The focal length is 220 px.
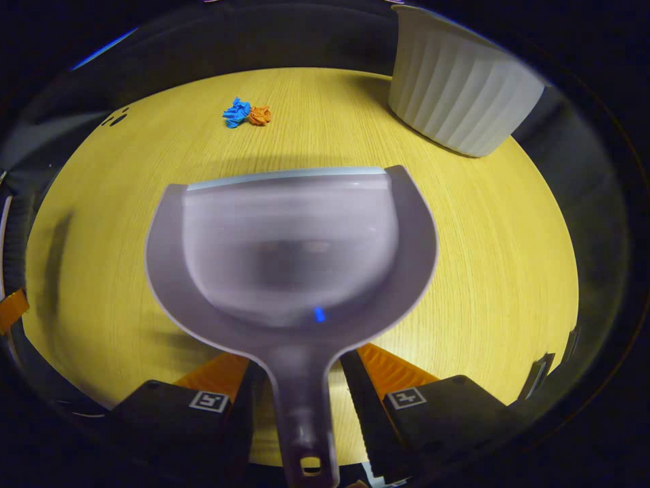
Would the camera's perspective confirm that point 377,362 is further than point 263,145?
No

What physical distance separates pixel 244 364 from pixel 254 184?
143mm

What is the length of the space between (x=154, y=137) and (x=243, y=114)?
14.7 cm

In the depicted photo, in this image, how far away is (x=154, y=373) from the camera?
0.107 metres

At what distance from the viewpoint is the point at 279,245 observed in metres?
0.156

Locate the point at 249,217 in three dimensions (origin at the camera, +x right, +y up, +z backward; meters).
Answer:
(-0.057, 0.023, -0.157)

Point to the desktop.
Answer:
(496,257)

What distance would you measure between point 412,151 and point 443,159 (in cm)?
4.8

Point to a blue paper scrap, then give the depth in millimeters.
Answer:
[237,113], 198 millimeters

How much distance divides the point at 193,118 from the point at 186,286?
0.272 m

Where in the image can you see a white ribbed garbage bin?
(462, 87)

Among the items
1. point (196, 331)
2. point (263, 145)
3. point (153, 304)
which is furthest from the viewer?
point (263, 145)

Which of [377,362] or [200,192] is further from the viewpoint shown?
[200,192]

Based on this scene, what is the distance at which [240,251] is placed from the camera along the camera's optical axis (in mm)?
151

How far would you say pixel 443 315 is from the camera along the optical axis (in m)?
0.158

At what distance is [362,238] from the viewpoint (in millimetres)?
162

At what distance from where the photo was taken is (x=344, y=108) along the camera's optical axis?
0.804ft

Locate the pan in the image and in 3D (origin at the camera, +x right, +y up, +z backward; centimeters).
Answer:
[293, 244], at (-2.3, 0.0, -15.7)

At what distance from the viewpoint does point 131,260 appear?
0.140 m

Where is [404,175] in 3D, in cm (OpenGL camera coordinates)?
(6.5, 6.1, -15.7)

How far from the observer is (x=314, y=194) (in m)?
0.163
